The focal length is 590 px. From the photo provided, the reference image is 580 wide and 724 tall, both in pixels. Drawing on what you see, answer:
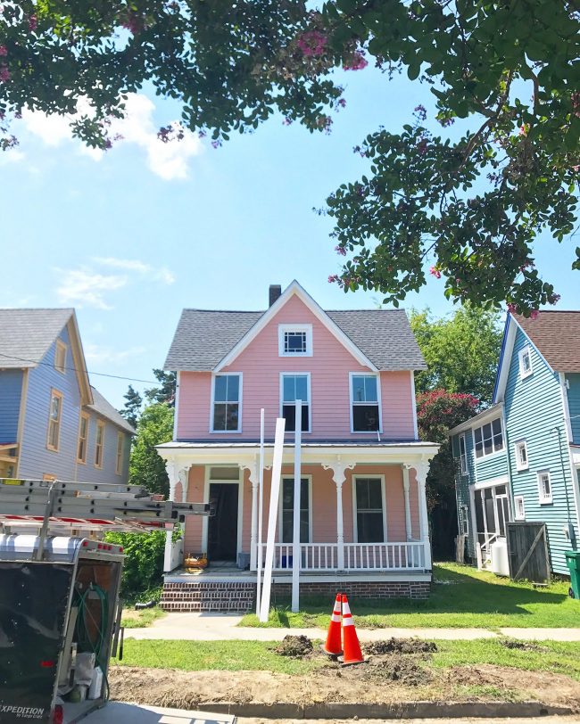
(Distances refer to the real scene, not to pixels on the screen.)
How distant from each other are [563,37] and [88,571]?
567 centimetres

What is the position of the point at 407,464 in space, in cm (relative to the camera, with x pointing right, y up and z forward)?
(306, -267, 1547)

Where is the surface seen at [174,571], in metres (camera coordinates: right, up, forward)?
(-2.79, -5.04, 14.29)

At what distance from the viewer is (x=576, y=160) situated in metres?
7.21

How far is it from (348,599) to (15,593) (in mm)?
10684

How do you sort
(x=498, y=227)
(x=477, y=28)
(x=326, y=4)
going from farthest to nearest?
(x=498, y=227) → (x=326, y=4) → (x=477, y=28)

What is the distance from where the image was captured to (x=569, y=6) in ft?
16.0

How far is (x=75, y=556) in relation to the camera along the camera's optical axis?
13.6ft

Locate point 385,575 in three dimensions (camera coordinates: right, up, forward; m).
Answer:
(2.21, -4.98, 13.81)

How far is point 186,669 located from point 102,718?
216 cm

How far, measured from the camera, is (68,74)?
246 inches

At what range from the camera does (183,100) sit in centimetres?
639

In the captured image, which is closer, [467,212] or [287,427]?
[467,212]

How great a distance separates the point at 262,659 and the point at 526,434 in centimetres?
1384

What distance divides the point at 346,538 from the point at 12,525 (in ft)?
40.4

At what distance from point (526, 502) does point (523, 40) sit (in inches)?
683

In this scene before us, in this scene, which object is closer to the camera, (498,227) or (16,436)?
(498,227)

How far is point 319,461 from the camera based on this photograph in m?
15.3

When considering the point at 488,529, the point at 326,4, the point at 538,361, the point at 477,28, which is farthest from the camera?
the point at 488,529

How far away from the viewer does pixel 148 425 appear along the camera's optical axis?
112ft

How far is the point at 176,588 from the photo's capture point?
13320 mm

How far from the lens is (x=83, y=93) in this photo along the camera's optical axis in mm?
6480
